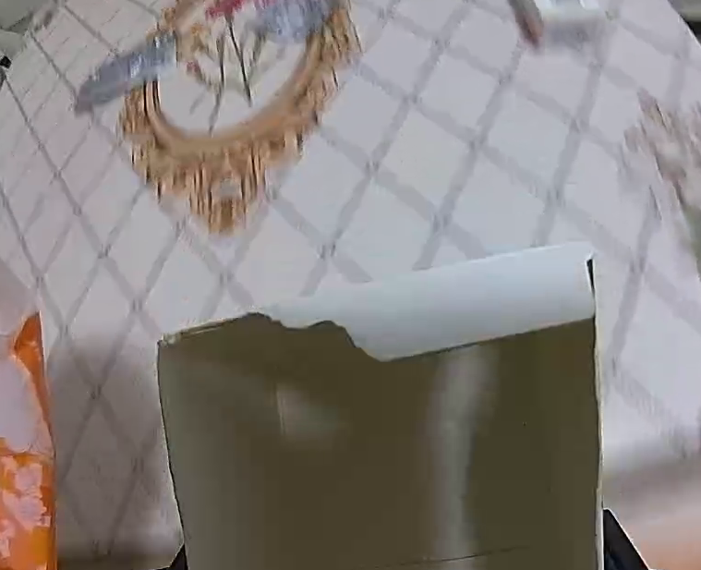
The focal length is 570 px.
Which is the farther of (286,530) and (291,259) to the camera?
(291,259)

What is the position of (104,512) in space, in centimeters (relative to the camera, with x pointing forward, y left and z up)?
(30.2, 15.2, -13.1)

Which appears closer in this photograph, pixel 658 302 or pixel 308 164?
pixel 658 302

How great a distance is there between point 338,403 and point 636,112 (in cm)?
32.9

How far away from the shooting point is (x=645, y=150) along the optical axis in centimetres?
31.1

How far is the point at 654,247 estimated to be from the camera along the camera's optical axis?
0.283 m

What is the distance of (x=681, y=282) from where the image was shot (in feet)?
0.889

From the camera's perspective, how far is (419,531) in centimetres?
8.0

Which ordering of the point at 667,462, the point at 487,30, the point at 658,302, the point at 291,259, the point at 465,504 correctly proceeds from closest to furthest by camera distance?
1. the point at 465,504
2. the point at 667,462
3. the point at 658,302
4. the point at 291,259
5. the point at 487,30

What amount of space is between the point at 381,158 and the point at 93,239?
22.1 cm

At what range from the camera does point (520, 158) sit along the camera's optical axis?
12.97 inches

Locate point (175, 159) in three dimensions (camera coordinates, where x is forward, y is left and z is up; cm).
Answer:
(41.1, 13.2, 9.7)

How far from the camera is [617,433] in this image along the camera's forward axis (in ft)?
0.811

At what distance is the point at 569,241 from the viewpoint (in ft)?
0.975

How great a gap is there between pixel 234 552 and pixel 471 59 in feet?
1.220

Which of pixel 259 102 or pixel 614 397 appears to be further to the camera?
pixel 259 102

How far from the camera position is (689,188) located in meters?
0.293

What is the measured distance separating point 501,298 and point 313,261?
0.832 feet

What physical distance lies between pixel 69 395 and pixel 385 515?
0.331 metres

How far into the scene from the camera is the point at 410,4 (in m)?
0.423

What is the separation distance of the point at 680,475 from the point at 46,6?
2.875 ft

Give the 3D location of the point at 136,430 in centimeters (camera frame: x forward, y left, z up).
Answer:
(31.9, 13.1, -8.4)

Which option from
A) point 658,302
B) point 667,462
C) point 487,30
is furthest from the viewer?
point 487,30
